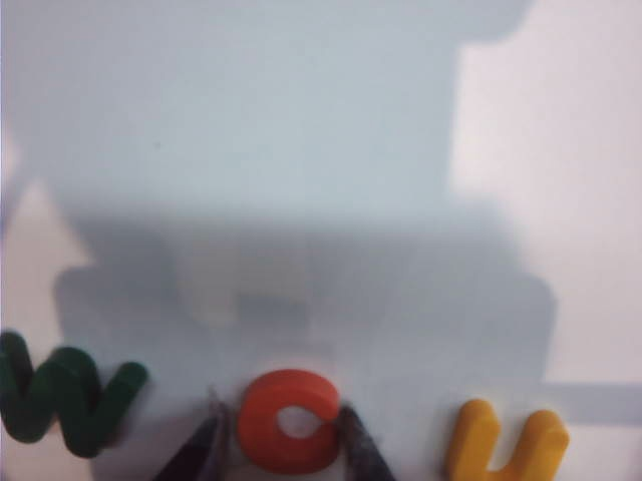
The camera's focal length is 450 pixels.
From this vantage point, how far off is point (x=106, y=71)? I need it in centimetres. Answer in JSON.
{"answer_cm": 7.8}
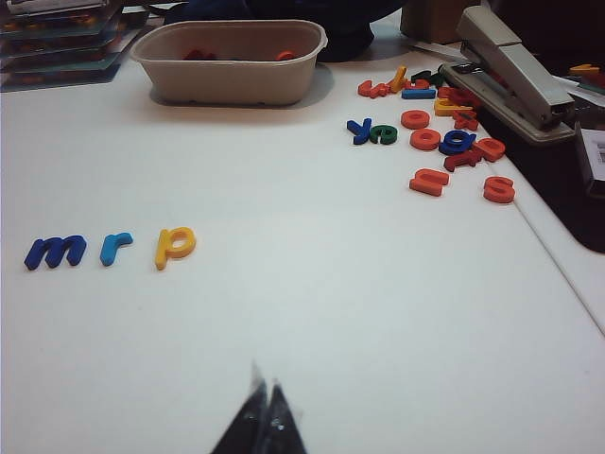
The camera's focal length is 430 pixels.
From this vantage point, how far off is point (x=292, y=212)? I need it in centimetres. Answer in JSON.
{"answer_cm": 30.2}
